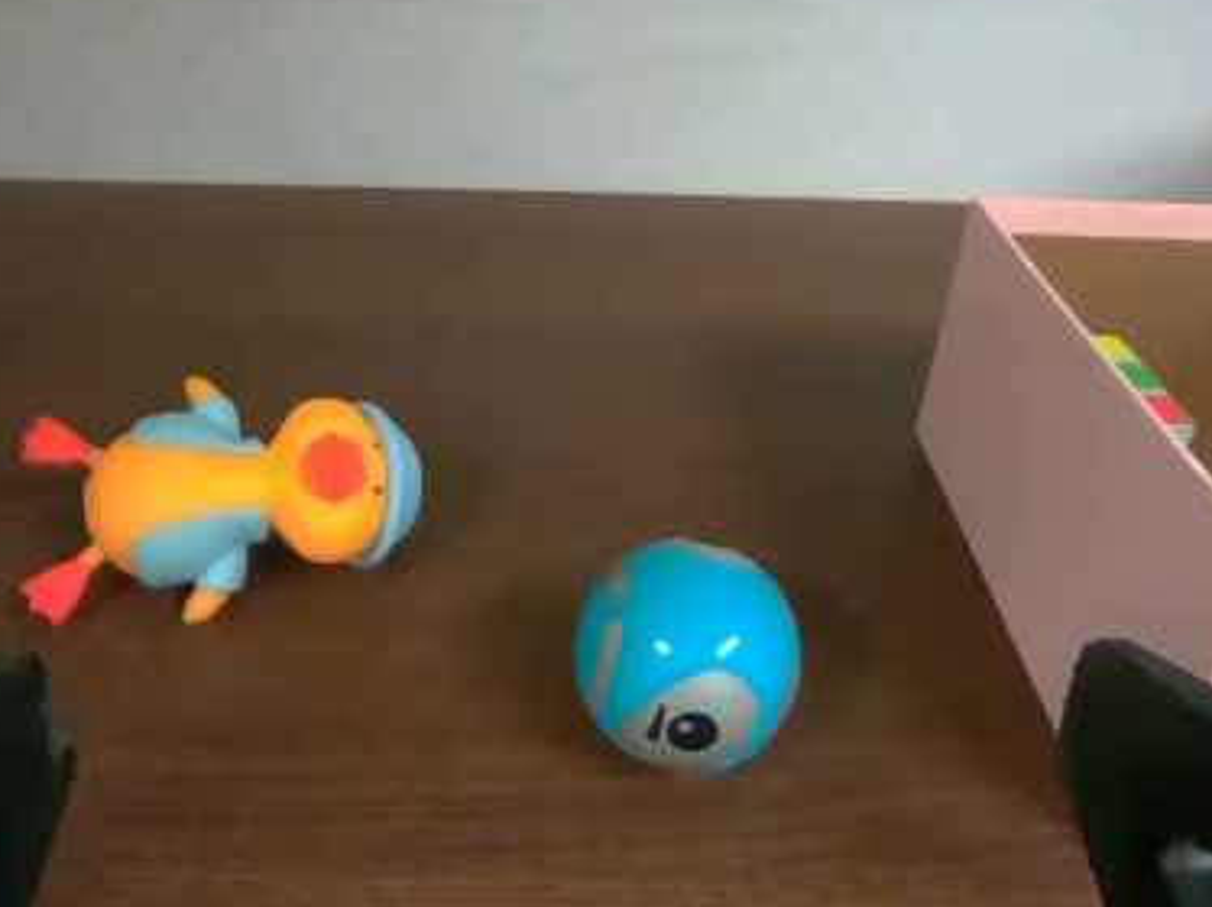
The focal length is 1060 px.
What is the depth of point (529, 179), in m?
0.62
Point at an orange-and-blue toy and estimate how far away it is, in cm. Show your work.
Pixel: (192, 487)
Endpoints: (85, 500), (419, 500)
Apparent size = 419 - 85 = 334 px
Physical size ≈ 10.0 cm
Depth = focal length * physical size / apparent size = 1060 * 10.0 / 334 = 31.7 cm
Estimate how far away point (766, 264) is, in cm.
55.2
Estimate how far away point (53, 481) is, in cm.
38.2
